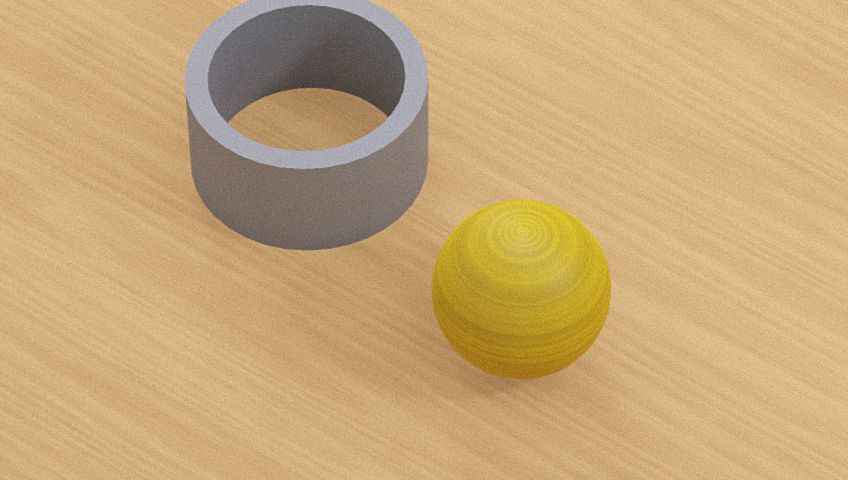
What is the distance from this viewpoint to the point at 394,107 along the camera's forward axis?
144.6 centimetres

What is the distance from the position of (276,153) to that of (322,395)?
93 millimetres

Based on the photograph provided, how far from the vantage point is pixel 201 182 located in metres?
1.419

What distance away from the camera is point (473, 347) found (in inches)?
52.70

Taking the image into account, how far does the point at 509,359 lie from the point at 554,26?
0.202m

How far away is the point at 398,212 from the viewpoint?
4.657 feet

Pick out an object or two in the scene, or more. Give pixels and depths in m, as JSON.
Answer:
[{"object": "ball", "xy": [521, 289], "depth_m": 1.323}]

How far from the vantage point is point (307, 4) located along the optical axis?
1430 millimetres

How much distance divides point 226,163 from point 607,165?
156 millimetres

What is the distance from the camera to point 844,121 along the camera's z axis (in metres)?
1.455

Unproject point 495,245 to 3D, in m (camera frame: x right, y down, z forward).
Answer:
(0.026, 0.002, 1.329)

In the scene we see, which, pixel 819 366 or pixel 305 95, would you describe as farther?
pixel 305 95

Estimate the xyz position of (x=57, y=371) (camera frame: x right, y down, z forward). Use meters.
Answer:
(-0.138, 0.049, 1.374)

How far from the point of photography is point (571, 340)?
133.5cm

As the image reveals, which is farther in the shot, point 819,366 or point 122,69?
point 122,69

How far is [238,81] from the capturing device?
4.741 feet
